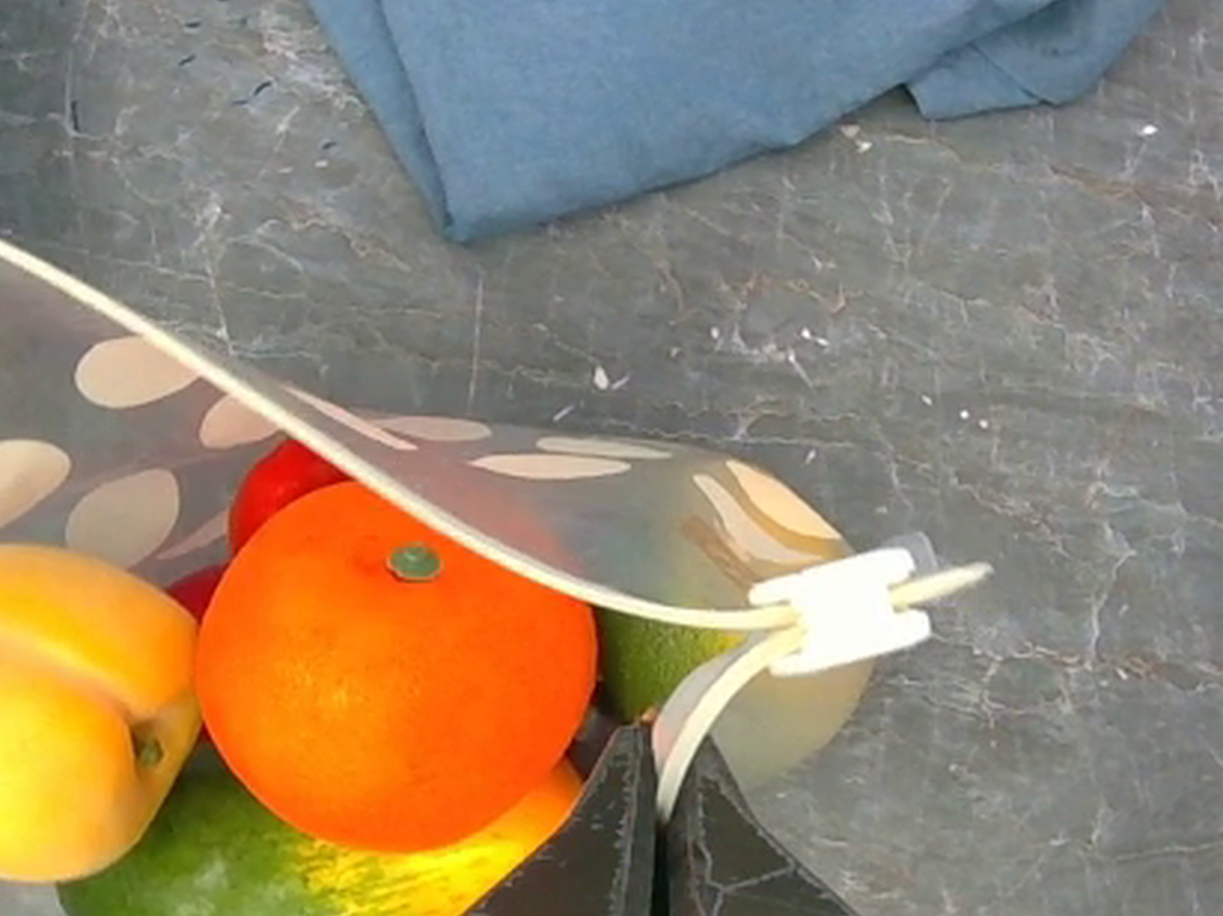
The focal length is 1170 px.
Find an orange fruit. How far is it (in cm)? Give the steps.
Position in the image: (391, 682)
Opposite edges: (215, 596), (546, 773)
Size in pixels = sqrt((546 - 215)**2 + (773 - 596)**2) = 375 px
Physical size ~ 7.0 cm
Depth = focal length * physical size / size in pixels = 1170 * 7.0 / 375 = 21.8 cm
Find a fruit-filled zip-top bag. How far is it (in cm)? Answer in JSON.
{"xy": [7, 584], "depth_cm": 20.6}
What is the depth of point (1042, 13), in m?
0.389
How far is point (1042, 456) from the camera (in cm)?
39.8
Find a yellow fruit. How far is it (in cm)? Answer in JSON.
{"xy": [7, 718], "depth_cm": 19.6}
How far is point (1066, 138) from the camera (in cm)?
41.7
